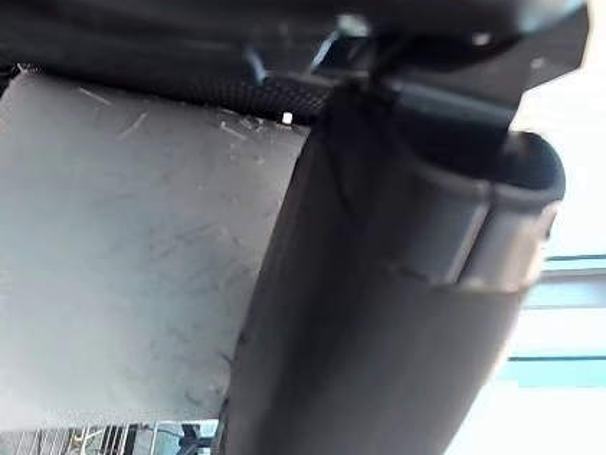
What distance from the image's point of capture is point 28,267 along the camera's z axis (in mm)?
71

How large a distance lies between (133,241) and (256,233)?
22 mm

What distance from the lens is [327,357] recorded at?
61 mm

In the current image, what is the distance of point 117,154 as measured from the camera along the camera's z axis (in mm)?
75

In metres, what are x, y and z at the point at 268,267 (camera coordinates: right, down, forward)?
(-0.006, 0.006, 0.068)

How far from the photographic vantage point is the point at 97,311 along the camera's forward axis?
0.07 meters

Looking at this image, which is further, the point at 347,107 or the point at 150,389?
the point at 150,389

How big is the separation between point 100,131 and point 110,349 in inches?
1.55

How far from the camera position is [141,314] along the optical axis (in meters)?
0.08

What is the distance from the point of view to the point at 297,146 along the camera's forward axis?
0.08m

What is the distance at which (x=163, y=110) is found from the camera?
78 millimetres

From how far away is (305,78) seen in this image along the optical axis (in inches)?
2.35

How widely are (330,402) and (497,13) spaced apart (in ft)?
0.17

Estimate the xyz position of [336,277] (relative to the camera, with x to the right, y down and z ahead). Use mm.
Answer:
(4, 6, 57)

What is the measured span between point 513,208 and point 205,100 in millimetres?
53

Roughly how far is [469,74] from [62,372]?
0.08 metres

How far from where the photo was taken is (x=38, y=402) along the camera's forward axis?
0.253 feet

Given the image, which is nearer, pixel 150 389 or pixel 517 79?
pixel 517 79

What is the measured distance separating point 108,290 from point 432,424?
56 millimetres

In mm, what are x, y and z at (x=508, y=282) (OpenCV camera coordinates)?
(25, 7, 57)
